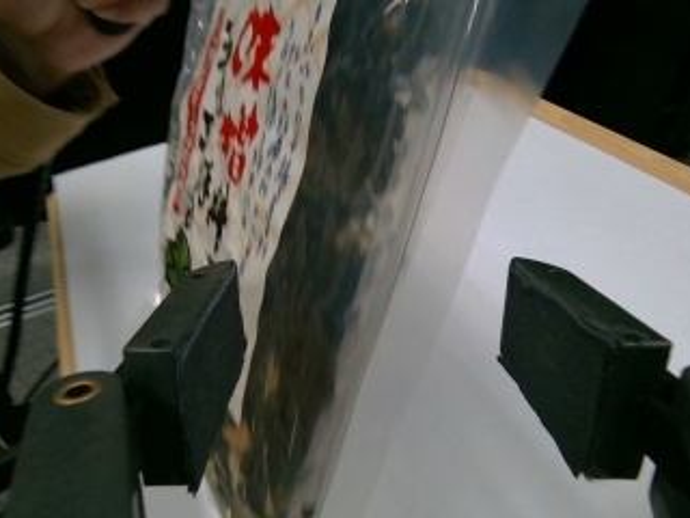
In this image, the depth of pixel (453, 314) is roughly 331 millimeters.
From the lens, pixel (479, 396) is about 284 millimeters away.
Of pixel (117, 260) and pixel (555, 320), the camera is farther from pixel (117, 260).
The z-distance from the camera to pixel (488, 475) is 249 millimeters.
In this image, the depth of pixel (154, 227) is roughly 425 millimeters.
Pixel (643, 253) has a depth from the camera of 364 millimeters.
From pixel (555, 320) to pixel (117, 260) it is 389 millimeters.
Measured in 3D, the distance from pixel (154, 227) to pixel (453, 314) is 277 millimeters.
